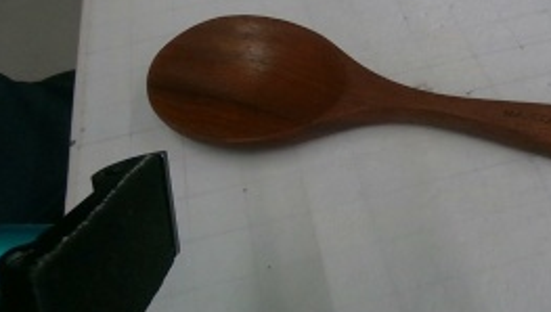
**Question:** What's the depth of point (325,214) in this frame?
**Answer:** 0.175 metres

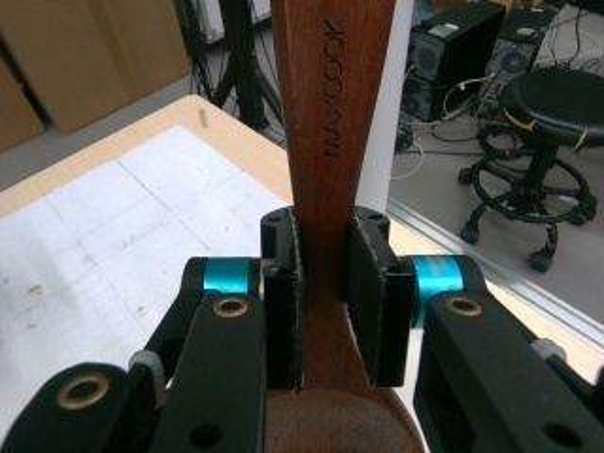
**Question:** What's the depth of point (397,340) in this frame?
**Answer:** 0.078 metres

